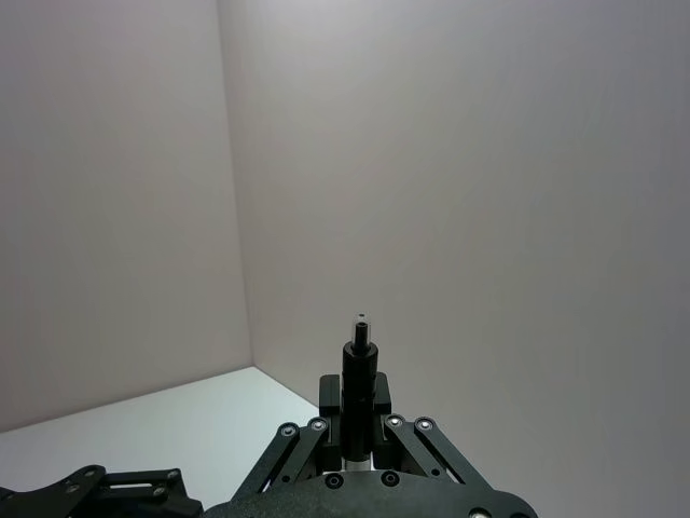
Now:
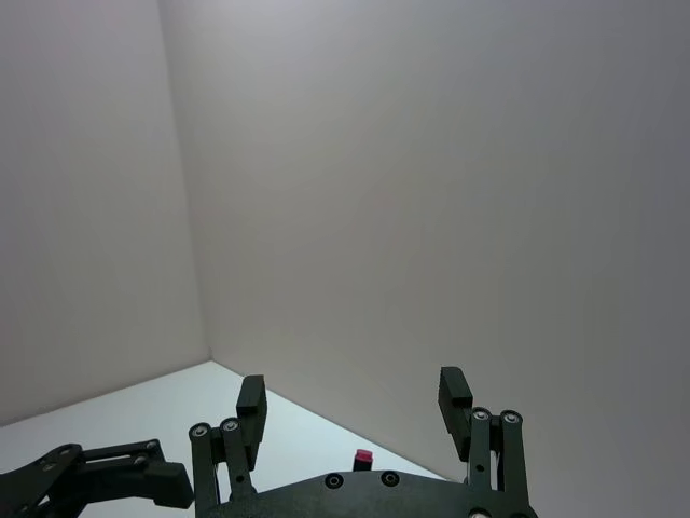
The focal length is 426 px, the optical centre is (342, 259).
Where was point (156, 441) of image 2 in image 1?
[178, 471]
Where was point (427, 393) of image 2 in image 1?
[472, 418]
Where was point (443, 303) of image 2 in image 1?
[492, 325]
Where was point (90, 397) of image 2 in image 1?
[138, 394]
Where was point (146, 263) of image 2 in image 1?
[194, 267]
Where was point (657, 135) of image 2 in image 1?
out of view
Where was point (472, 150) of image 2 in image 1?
[529, 163]
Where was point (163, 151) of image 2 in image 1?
[214, 158]
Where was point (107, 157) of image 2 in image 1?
[162, 163]
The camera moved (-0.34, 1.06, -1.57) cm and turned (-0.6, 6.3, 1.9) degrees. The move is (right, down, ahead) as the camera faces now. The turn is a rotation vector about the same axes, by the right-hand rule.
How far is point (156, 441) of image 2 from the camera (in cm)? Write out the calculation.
Same point in image 1: (178, 471)
Lens distortion: small
Corrected for the turn = (178, 471) rotated by (0.6, -6.3, -1.9) degrees = (130, 482)
Shift in y = 482 - 441 = 41 px
Pixels from centre = 482 - 259 = 223 px
Depth = (focal length × move down - pixels from centre × move ahead) / shift = (426 × 1.06 - 223 × (-1.57)) / 41 = (451.56 - (-350.11)) / 41 = 801.67 / 41 = 19.6 cm
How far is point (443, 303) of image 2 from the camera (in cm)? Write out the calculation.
Same point in image 1: (492, 325)
Lens distortion: small
Corrected for the turn = (492, 325) rotated by (0.6, -6.3, -1.9) degrees = (443, 314)
Shift in y = 314 - 303 = 11 px
Pixels from centre = 314 - 259 = 55 px
Depth = (focal length × move down - pixels from centre × move ahead) / shift = (426 × 1.06 - 55 × (-1.57)) / 11 = (451.56 - (-86.35)) / 11 = 537.91 / 11 = 48.9 cm
